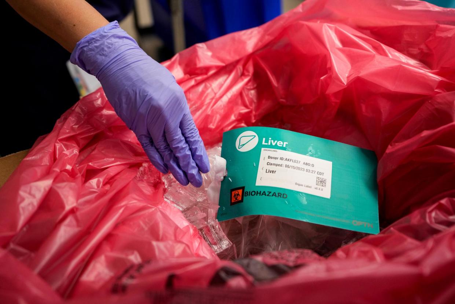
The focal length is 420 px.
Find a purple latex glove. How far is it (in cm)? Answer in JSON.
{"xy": [145, 102], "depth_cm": 46.6}
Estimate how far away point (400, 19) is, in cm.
51.5
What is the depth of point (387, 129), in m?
0.512
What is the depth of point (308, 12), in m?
0.558
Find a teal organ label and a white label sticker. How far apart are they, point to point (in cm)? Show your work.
Teal organ label: pixel (298, 178), depth: about 47.5 cm
White label sticker: pixel (294, 172), depth: about 47.8 cm
Gap in the image plane: about 0.8 cm
Depth gap = 47.8 - 47.5 = 0.3 cm
Straight-line distance = sqrt(gap in the image plane^2 + depth gap^2) = sqrt(0.8^2 + 0.3^2) = 0.9 cm
